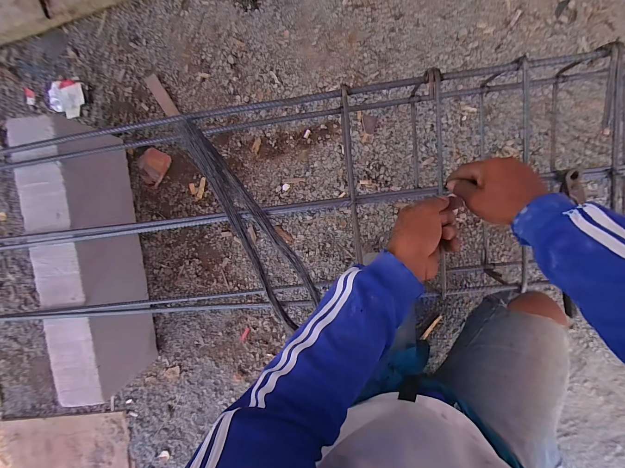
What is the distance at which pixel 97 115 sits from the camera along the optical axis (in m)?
0.745

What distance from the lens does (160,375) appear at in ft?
2.460

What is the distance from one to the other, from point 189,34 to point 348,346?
82.9 centimetres

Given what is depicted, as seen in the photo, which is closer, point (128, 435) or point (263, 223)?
point (263, 223)

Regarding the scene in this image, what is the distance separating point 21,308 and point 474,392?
1.050m

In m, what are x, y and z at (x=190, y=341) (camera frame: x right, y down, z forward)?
(-0.328, 0.290, 0.752)

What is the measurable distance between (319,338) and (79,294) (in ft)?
1.707

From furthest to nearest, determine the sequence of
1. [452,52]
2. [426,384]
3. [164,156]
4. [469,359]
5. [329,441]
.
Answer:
1. [164,156]
2. [452,52]
3. [469,359]
4. [426,384]
5. [329,441]

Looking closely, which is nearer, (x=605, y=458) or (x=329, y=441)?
(x=329, y=441)

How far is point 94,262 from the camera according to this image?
0.534 meters

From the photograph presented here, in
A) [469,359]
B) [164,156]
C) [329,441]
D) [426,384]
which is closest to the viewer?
[329,441]

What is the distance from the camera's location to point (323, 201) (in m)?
0.711

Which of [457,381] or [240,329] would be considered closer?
[457,381]

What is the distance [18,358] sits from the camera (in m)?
0.718

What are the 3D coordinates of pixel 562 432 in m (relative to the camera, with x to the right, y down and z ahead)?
(0.630, 0.501, 0.704)

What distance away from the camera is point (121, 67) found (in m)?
0.728

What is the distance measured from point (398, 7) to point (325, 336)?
29.73 inches

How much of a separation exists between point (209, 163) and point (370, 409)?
43.3cm

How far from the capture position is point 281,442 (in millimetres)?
245

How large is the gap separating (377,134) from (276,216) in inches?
12.65

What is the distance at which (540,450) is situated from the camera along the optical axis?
417mm

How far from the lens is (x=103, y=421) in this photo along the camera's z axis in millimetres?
728

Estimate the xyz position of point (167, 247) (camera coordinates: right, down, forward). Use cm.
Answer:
(-38.9, 3.7, 74.9)
